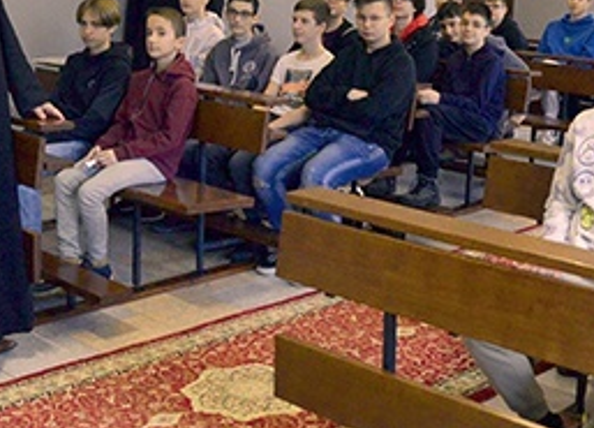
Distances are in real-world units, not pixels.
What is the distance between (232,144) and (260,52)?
124 cm

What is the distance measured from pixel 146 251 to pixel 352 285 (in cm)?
241

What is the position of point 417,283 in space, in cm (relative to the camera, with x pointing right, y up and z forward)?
(26, -15, 247)

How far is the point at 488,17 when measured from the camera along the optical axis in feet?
19.4

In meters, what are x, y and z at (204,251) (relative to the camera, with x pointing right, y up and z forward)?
(-0.38, -0.15, 4.69)

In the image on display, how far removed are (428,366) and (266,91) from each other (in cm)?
213

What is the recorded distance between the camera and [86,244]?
415 cm

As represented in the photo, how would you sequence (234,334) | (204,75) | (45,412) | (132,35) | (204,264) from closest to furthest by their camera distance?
(45,412) → (234,334) → (204,264) → (204,75) → (132,35)

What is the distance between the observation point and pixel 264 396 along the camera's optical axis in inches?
132

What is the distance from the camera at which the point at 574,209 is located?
113 inches

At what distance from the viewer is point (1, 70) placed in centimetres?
342

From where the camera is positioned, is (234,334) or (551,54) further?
(551,54)

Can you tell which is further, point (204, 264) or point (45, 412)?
point (204, 264)

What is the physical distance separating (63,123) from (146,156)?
79cm

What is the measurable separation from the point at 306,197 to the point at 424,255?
0.39 m

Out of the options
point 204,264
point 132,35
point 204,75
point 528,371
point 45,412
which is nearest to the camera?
point 528,371

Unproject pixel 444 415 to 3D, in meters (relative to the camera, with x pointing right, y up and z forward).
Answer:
(0.32, -0.44, 2.47)

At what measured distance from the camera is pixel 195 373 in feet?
11.6

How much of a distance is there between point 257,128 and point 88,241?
2.45 feet

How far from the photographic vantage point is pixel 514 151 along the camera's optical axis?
339 centimetres

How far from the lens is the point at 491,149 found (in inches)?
140

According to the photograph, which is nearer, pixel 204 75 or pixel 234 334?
pixel 234 334

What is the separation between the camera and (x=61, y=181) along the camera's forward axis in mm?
4199
